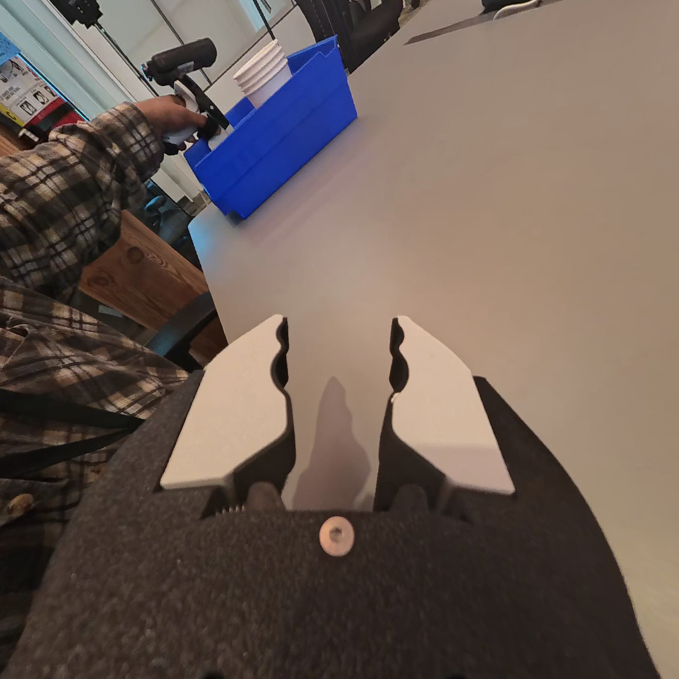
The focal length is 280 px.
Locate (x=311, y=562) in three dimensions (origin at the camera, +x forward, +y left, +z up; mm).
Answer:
(46, 5, -36)

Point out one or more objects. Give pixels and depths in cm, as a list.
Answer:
- grey table (514, 220): 21.4 cm

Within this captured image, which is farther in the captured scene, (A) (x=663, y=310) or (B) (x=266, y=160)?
(B) (x=266, y=160)

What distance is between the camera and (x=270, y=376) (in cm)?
9.0

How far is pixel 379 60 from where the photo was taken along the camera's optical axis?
1.967 ft

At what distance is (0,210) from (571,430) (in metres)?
0.60

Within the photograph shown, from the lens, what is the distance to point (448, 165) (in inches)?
11.46

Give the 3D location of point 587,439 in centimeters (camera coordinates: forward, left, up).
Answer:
(13.0, -11.3, -4.6)

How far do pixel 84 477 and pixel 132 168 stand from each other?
18.64 inches

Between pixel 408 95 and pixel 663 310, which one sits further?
pixel 408 95

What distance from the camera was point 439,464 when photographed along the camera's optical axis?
2.56 inches

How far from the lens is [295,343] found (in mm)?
263

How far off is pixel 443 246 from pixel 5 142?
2.506 feet

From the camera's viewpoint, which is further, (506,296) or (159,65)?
(159,65)

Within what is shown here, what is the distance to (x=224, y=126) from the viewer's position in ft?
1.77

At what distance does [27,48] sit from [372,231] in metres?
5.06

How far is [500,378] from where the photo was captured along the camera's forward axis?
6.38 inches

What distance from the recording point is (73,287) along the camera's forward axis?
43.9 cm
